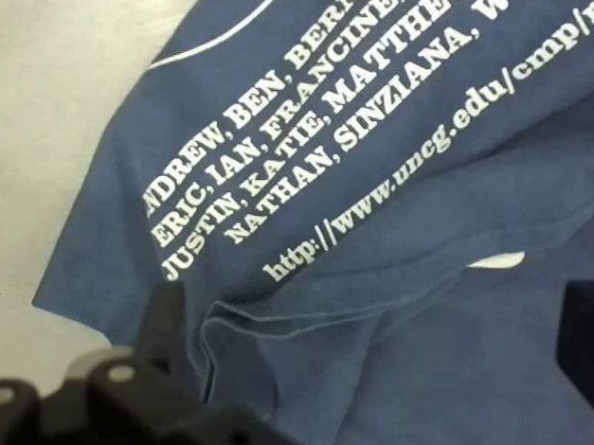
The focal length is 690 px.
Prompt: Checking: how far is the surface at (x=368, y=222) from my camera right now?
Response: Maybe 0.321 metres.

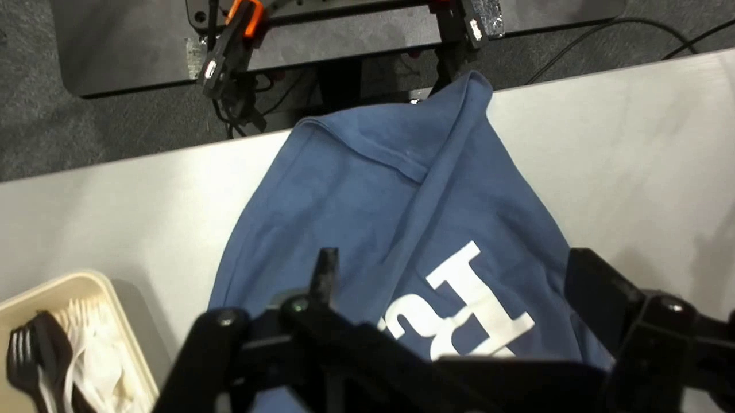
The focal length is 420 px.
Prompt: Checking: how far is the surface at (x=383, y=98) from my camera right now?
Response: Maybe 1.154 metres.

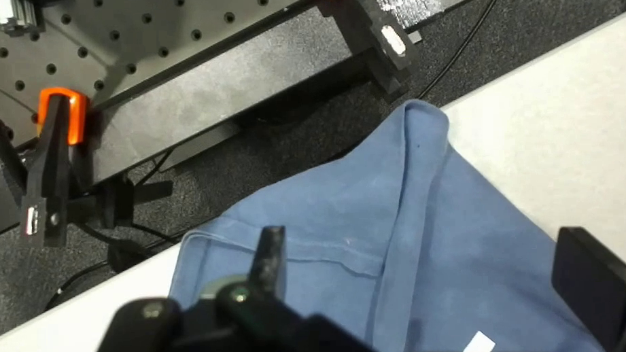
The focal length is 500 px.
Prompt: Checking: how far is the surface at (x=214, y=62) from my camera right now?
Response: Maybe 0.354 metres.

